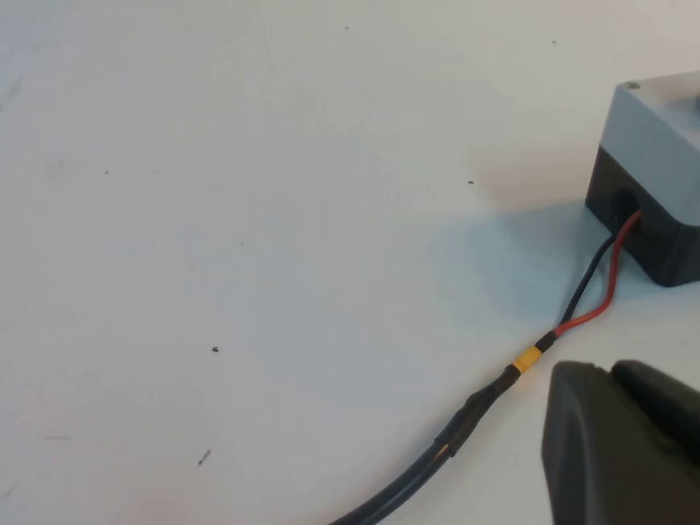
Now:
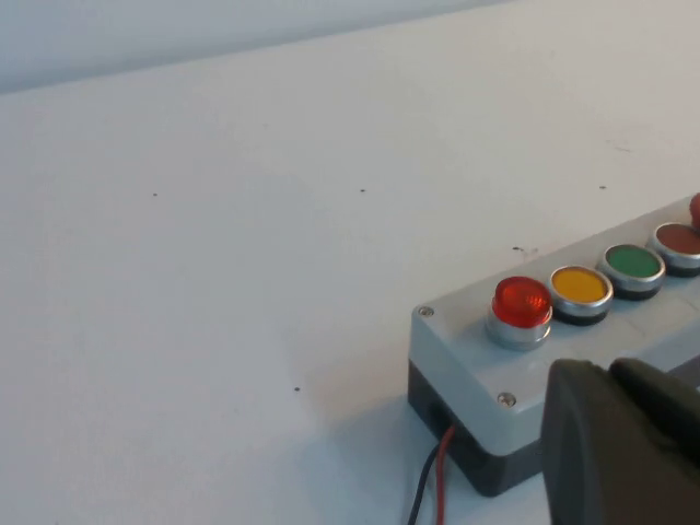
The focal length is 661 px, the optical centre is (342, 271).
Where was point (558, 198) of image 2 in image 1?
out of view
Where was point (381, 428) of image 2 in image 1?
[554, 220]
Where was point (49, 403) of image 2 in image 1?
[239, 160]
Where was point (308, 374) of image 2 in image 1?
[483, 172]
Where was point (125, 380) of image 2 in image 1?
[307, 153]
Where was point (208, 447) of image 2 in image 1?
[380, 210]
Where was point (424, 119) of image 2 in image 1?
out of view
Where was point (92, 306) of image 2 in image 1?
[281, 99]
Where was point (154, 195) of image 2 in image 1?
[345, 25]
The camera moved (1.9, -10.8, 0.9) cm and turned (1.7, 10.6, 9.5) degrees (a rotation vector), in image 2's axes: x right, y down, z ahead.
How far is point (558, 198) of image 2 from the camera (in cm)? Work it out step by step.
Same point in image 1: out of view, so can't triangulate
Depth ~ 48.3 cm
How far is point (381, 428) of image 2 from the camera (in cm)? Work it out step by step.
Same point in image 1: (554, 220)
Lens distortion: small
Corrected for the turn = (554, 220) rotated by (-1.7, -10.6, -9.5) degrees = (416, 218)
Disparity in y = 218 - 428 = -210 px
Pixels from centre = 218 - 271 = -53 px
Depth = (focal length * move down - pixels from centre * move ahead) / disparity = (661 * (-10.8) - (-53) * 0.9) / (-210) = (-7138.8 - (-47.7)) / (-210) = -7091.1 / (-210) = 33.8 cm
